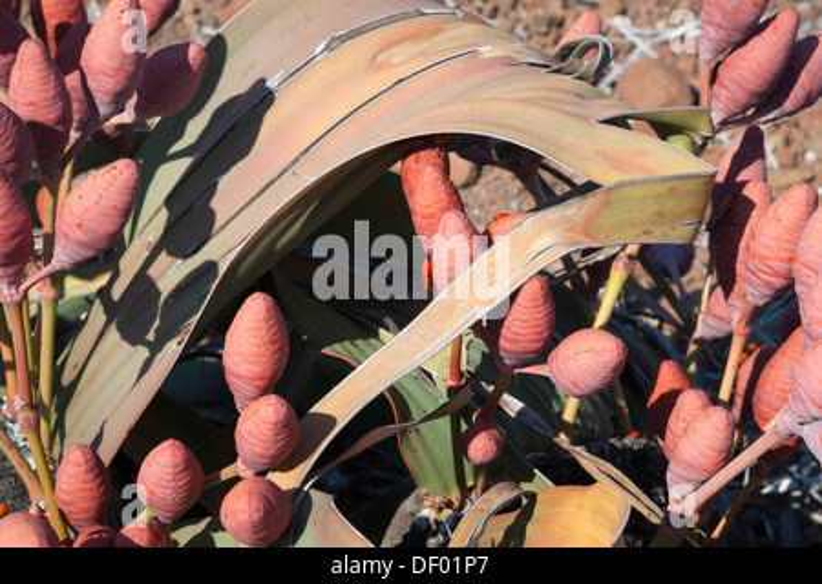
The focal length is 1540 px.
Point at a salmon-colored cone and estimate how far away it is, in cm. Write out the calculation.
Position in the image: (41, 104)
Edges: (30, 39), (57, 177)
Span in pixels = √((57 - 30)² + (177 - 39)²) = 141 px
True span ≈ 4.7 cm
Distance = focal length × true span / span in pixels = 1540 × 4.7 / 141 = 51.3 cm
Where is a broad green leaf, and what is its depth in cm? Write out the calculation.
Position in the image: (402, 398)
Edges: (276, 280), (543, 486)
Span in pixels = √((543 - 276)² + (486 - 280)²) = 337 px
True span ≈ 13.5 cm
Distance = focal length × true span / span in pixels = 1540 × 13.5 / 337 = 61.7 cm
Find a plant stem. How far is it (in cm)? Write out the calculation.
Position in the image: (48, 305)
Edges: (44, 448), (73, 159)
Span in pixels = √((73 - 44)² + (448 - 159)²) = 290 px
True span ≈ 10.5 cm
Distance = focal length × true span / span in pixels = 1540 × 10.5 / 290 = 55.8 cm
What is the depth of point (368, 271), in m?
0.66
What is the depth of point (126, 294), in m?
0.60
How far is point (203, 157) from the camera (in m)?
0.62
